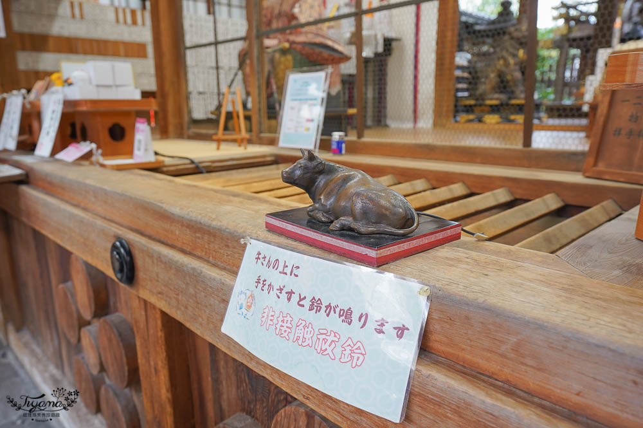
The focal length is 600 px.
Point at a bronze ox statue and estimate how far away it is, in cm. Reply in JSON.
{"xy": [350, 198], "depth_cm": 93.4}
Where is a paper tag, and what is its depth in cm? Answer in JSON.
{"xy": [329, 324], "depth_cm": 84.4}
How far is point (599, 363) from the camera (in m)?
0.704
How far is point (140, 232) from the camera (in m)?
1.267
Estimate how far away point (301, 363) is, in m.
0.858
